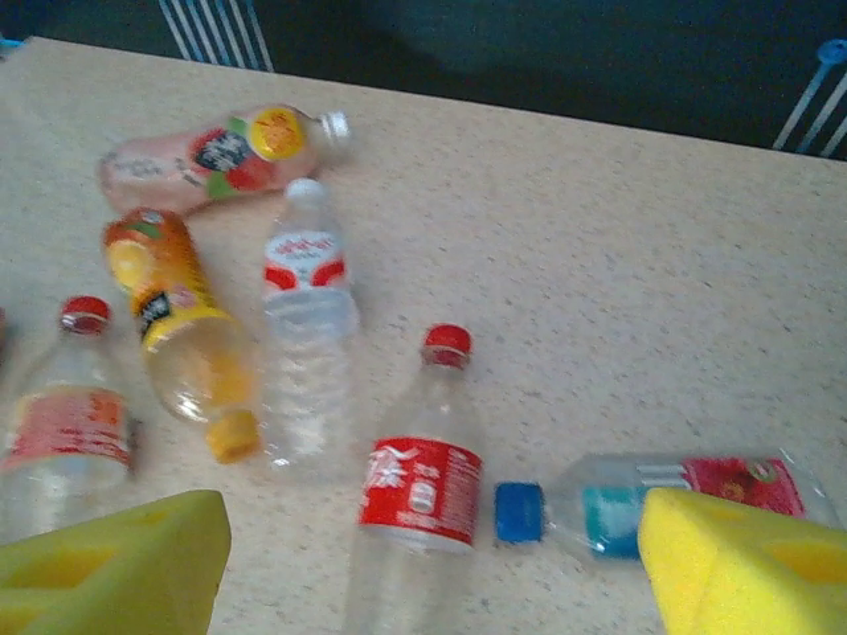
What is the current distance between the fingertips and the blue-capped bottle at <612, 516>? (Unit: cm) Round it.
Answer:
20 cm.
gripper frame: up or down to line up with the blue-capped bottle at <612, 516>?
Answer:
Down.
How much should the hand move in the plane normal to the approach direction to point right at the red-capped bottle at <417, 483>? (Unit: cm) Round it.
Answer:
Left 1 cm, then down 11 cm.
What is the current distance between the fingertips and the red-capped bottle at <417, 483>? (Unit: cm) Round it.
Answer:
17 cm.
